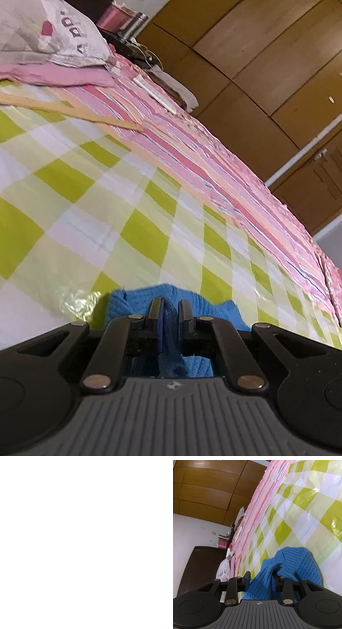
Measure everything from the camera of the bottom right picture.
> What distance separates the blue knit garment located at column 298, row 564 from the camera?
~14.6 centimeters
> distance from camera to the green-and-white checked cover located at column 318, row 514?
~14.6 centimeters
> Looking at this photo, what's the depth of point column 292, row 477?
~26.5 centimeters
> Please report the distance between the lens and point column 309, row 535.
~16.0 centimeters
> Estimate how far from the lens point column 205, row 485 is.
~157.9 centimeters
